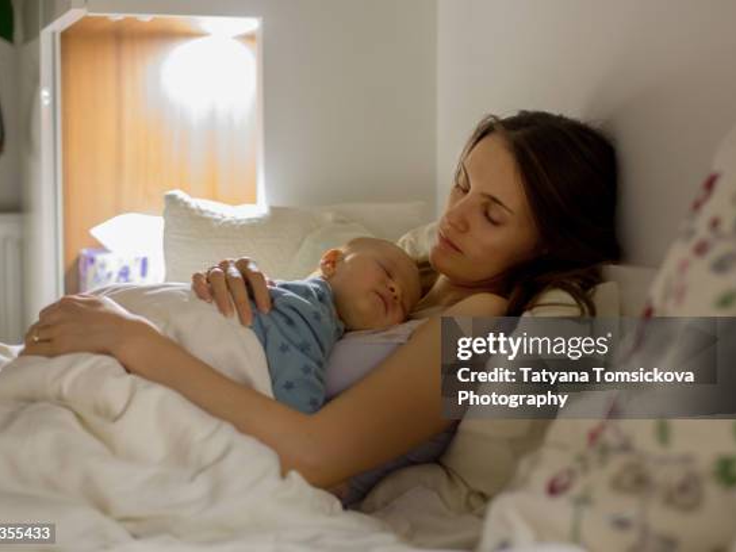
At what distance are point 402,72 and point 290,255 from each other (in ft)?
2.69

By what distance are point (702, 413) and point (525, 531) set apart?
206 mm

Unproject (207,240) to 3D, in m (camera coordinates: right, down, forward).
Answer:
(-0.41, -0.09, 2.71)

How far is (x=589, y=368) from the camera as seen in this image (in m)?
1.48

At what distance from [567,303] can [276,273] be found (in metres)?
1.26

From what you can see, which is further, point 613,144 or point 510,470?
point 613,144

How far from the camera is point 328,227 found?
2.64 metres

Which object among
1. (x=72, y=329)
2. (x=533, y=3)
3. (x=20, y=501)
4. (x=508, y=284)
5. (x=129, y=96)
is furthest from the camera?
(x=129, y=96)

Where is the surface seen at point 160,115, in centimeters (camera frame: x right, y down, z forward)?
(-73, -56, 372)

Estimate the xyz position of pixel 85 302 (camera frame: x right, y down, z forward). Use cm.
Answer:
(-39, 4, 145)

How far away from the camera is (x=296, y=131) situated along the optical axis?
10.3 ft

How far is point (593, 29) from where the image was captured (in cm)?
187

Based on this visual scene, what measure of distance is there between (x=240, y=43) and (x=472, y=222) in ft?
7.36

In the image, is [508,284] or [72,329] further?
[508,284]

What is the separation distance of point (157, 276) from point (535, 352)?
87.0 inches

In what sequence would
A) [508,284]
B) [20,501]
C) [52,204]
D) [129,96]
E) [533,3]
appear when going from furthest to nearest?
[129,96] → [52,204] → [533,3] → [508,284] → [20,501]

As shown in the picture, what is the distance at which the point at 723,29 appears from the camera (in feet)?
4.61

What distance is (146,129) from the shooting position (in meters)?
3.71

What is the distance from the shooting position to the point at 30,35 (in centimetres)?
353

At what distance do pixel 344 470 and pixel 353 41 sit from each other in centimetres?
205

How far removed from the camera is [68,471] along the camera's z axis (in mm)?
1170

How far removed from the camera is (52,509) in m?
1.09

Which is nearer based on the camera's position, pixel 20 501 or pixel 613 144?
pixel 20 501
